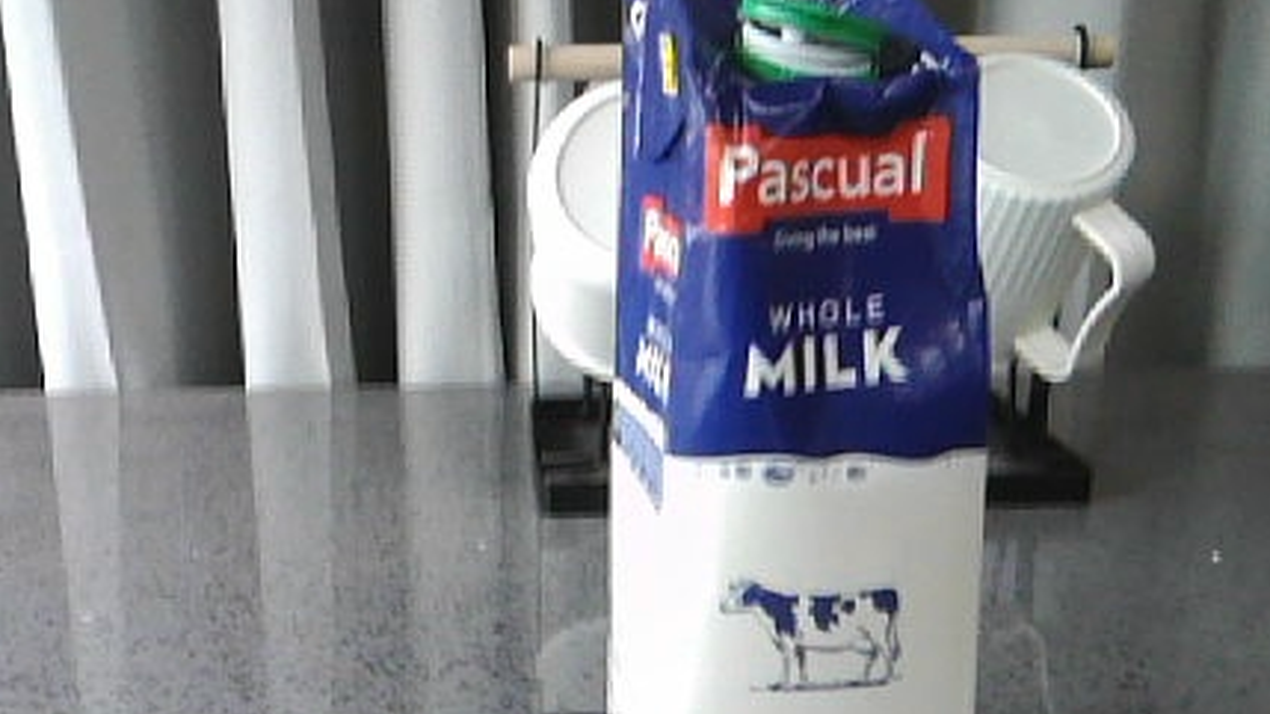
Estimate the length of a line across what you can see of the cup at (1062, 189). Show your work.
Real size ≈ 11.8 cm
Endpoints: (1052, 59), (1076, 369)
Size in the image = √((1076 − 1052)² + (369 − 59)²) = 311 px
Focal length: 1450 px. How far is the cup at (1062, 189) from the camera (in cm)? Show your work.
Depth = focal length × real size / size in the image = 1450 × 11.8 / 311 = 55.0 cm
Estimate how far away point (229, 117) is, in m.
0.76
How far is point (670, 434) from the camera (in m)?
0.29
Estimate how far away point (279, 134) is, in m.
0.75
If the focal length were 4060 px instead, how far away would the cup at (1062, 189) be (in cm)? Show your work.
Depth = focal length × real size / size in the image = 4060 × 11.8 / 311 = 154.0 cm
